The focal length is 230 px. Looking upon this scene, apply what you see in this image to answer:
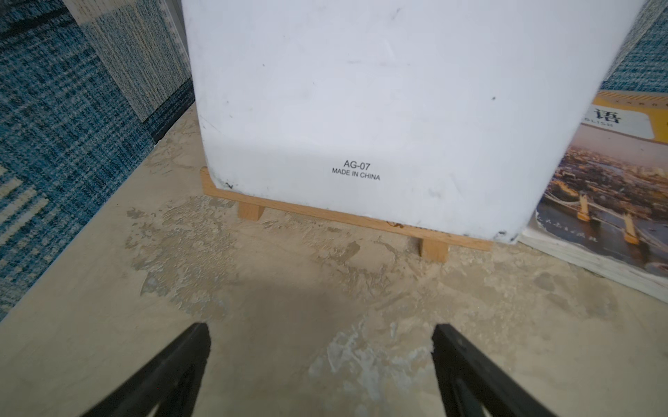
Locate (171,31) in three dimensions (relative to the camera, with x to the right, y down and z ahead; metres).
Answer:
(-0.230, -0.246, 0.356)

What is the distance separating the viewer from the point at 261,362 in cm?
14.3

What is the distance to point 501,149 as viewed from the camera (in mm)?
103

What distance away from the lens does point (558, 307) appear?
156 millimetres

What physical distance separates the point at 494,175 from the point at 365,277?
103 millimetres

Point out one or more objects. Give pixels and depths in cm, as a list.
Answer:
- white panel (379,90): 10.4 cm

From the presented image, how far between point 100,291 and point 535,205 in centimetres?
27.9

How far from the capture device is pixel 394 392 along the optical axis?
133mm

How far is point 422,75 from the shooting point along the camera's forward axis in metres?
0.10

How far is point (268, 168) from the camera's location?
0.434 ft

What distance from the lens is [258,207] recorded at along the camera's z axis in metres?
0.20

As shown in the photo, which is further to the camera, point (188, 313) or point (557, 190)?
point (557, 190)

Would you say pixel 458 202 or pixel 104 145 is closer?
pixel 458 202

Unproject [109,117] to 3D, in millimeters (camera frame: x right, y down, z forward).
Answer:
(-257, -97, 281)

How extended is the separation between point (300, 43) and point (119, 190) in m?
0.24

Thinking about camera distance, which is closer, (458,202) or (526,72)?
(526,72)

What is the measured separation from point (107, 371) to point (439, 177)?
0.22 metres

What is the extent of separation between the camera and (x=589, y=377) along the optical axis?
135 mm
